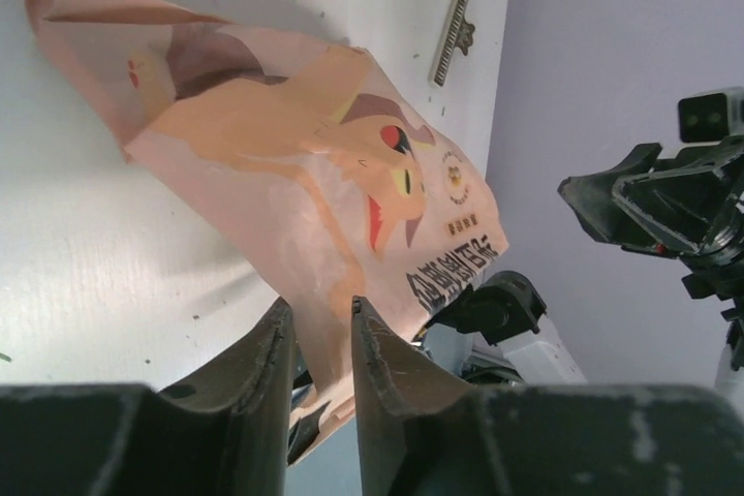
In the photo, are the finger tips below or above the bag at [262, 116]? below
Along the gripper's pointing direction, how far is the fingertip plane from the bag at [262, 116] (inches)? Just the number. 3.6
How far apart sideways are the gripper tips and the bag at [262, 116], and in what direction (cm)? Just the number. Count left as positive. +2.7
